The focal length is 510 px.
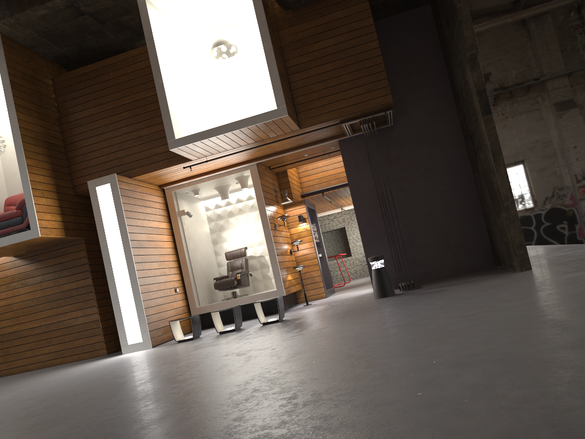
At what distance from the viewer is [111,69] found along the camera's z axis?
936cm

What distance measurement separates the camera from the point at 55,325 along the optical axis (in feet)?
31.4

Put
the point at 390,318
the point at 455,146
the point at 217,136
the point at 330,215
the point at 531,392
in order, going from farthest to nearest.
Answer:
the point at 330,215, the point at 455,146, the point at 217,136, the point at 390,318, the point at 531,392

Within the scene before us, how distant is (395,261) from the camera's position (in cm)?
961

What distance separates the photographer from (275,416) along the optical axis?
2.61 metres

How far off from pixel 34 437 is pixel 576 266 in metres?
6.15

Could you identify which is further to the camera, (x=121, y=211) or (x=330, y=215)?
(x=330, y=215)

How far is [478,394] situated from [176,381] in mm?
2950

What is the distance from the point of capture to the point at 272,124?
26.1 feet

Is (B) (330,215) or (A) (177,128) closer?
(A) (177,128)

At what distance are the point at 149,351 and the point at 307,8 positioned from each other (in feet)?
20.5

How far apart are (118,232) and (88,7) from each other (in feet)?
12.4

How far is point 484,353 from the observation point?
116 inches

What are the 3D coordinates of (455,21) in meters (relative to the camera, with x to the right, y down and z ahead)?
(2.47, -3.39, 7.69)

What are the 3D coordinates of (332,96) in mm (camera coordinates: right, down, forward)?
(665, -2486, 8477)

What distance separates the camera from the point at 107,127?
30.7ft

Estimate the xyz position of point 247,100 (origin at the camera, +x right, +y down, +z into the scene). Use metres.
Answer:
(-0.85, -2.74, 9.61)

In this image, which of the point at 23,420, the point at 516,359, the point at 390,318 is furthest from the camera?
the point at 390,318

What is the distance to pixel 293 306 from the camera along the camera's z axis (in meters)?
11.1

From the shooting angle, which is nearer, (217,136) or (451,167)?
(217,136)

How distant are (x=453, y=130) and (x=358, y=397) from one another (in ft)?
25.8

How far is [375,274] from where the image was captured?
8275mm

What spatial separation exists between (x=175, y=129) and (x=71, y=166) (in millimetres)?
2665
